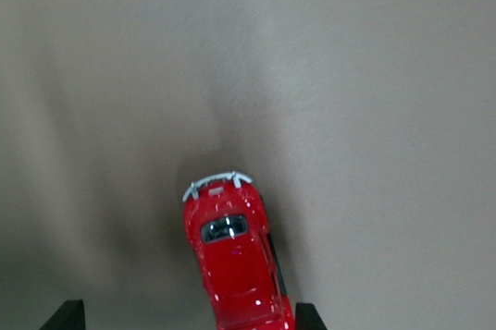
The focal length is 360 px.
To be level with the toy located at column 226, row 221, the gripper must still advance 0.016 metres.
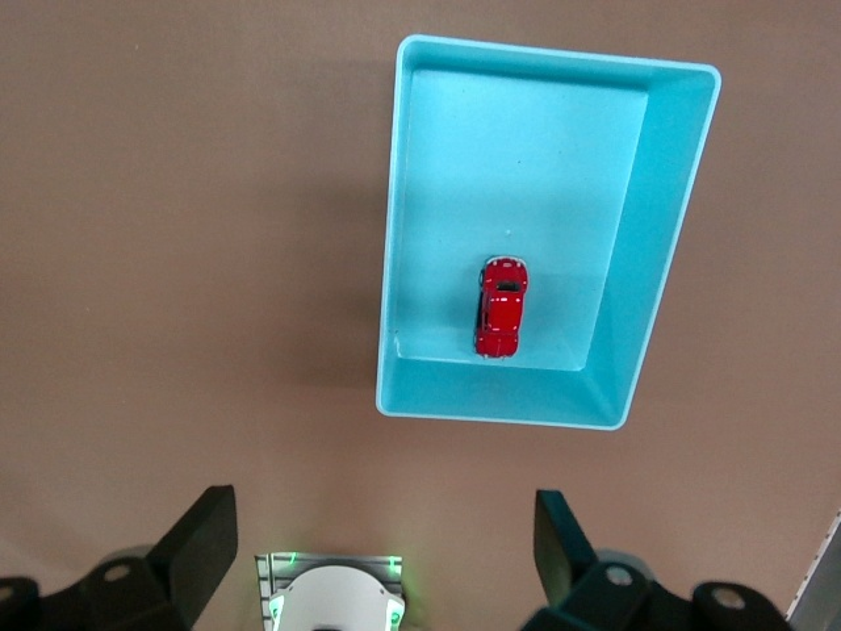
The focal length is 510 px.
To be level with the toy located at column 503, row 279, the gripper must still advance 0.350 metres.
